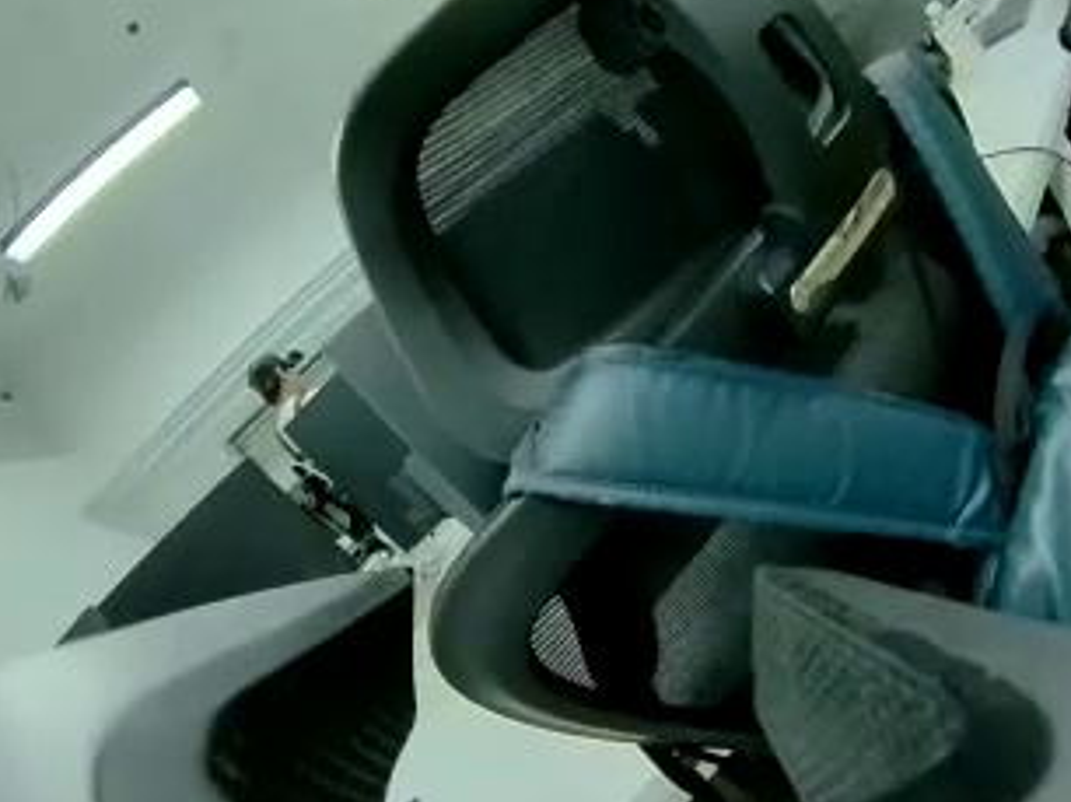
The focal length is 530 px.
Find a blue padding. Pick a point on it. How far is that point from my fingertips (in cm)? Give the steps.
Where the fingertips would meet: at (622, 569), depth ≈ 11.0 cm
Blue padding: at (645, 425), depth ≈ 18.8 cm
Forward = object depth - fingertip depth = 18.8 - 11.0 = 7.8 cm
Right of the fingertips ≈ 1.4 cm
Down from the fingertips ≈ -1.8 cm
Distance = sqrt(forward^2 + right^2 + down^2) = sqrt(7.8^2 + 1.4^2 + (-1.8)^2) = 8.1 cm
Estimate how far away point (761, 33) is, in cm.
16.8
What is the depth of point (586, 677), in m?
0.227
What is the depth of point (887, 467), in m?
0.196
